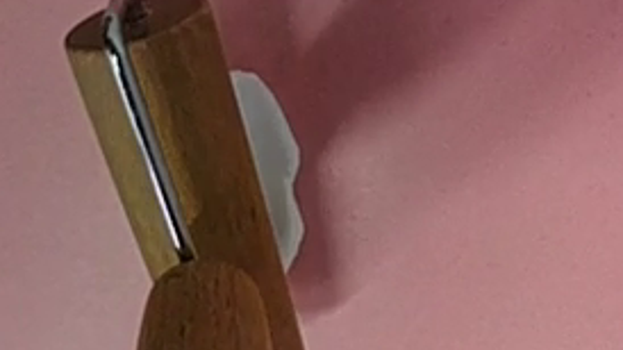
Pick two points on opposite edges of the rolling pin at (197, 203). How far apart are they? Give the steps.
True size ≈ 2.7 cm
Opposite edges: (130, 222), (260, 186)
Apparent size = √((260 - 130)² + (222 - 186)²) = 135 px
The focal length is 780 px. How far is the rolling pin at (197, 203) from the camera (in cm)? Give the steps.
Distance from the camera = focal length · true size / apparent size = 780 · 2.7 / 135 = 15.6 cm
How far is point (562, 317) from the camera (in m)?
0.20
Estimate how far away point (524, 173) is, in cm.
18.9
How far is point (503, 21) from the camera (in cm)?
17.7
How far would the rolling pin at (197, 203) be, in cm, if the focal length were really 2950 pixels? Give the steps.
Distance from the camera = focal length · true size / apparent size = 2950 · 2.7 / 135 = 59.0 cm
